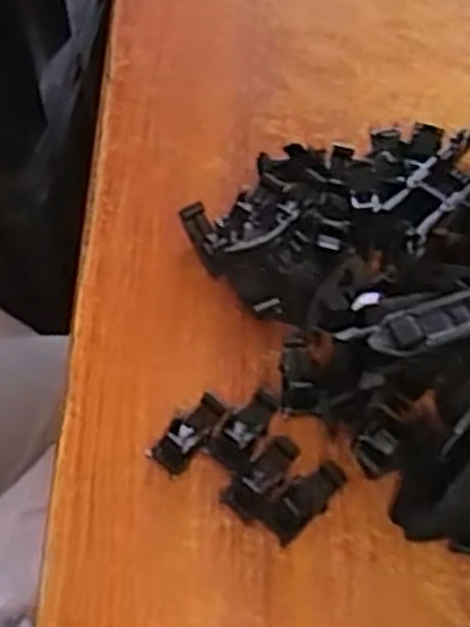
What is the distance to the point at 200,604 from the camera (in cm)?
26.0

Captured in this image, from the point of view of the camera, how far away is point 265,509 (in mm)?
268

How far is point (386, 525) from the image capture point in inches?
10.63

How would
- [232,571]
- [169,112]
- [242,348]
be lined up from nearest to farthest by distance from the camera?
[232,571] < [242,348] < [169,112]

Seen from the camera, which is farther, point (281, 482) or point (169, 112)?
point (169, 112)

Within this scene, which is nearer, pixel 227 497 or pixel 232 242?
pixel 227 497

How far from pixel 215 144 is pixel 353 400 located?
4.46 inches

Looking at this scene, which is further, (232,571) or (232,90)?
(232,90)

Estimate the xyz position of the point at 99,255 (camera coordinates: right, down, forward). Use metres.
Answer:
(-0.047, -0.021, 0.308)

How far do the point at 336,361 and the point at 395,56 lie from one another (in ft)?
0.463

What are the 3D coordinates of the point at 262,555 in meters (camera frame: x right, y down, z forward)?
(0.008, 0.068, 0.265)

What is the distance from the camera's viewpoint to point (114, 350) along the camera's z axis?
29.2cm

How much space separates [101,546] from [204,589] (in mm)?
32

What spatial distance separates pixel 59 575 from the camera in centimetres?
26.4

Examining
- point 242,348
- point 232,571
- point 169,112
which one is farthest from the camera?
point 169,112

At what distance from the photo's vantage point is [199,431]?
0.277 m

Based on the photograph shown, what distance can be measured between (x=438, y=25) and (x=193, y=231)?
14.6cm

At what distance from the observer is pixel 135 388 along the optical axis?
0.287m

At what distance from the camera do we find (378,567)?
26.6 cm

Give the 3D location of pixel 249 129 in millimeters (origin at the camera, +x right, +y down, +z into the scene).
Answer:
(5, -71, 331)

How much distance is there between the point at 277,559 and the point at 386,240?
107mm

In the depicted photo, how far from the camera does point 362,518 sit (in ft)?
0.888

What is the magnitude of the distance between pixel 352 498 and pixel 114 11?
8.41 inches
